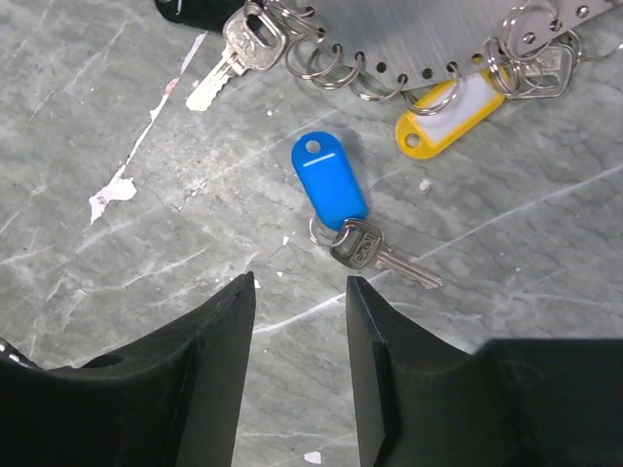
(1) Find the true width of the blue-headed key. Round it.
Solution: 2 cm.
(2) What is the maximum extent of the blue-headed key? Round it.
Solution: 4 cm.
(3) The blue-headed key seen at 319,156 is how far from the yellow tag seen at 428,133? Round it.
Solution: 5 cm.
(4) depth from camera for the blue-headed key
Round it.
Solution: 17 cm.
